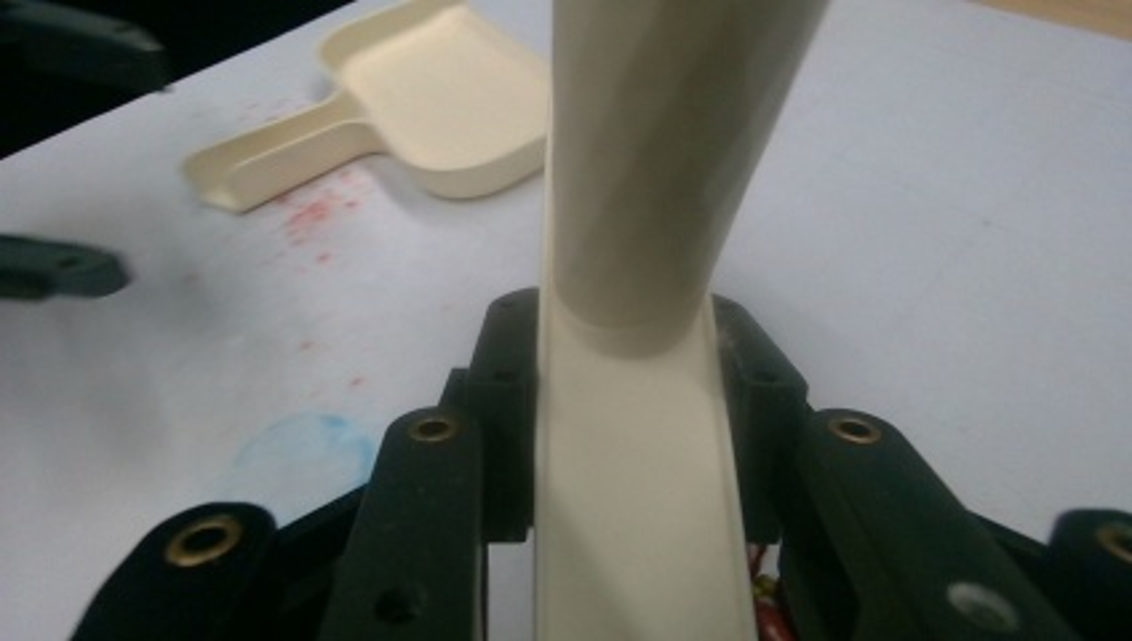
Does a 0.62 in opening suffice to grasp the dustpan handle across its width? Write 1 for yes and 0 for no.
=> 0
Depth reading at the dustpan handle?
=> 10.1 in
Give me a length estimate for the dustpan handle.
=> 3.2 in
